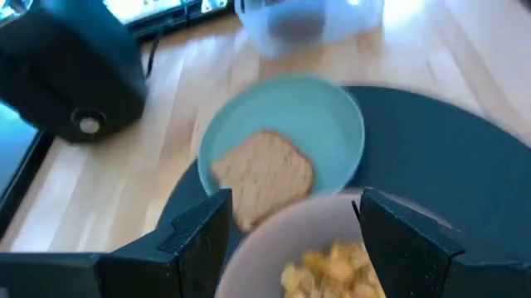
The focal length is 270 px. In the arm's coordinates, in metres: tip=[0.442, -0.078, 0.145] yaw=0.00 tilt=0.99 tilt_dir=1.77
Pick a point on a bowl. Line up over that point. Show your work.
Bowl: pixel (332, 249)
Spot straight below the gripper: (328, 264)
Error right in the picture ~ 0.005 m
Error up in the picture ~ 0.010 m
Picture right, in the arm's axes = (cos(yaw), sin(yaw)) = (cos(0.00), sin(0.00)) = (1.000, 0.000)
Picture up, in the arm's axes = (-sin(yaw), cos(yaw)) = (0.000, 1.000)
Move = error right * picture right + error up * picture up = 0.005 * (1.000, 0.000) + 0.010 * (0.000, 1.000) = (0.005, 0.010) m
Target = tip + move = (0.442, -0.078) + (0.005, 0.010) = (0.447, -0.068) m
Length of the move = sqrt(0.005**2 + 0.010**2) = 0.011 m
Lined up to begin with (within 0.02 m)? 0.011 < 0.02, so yes
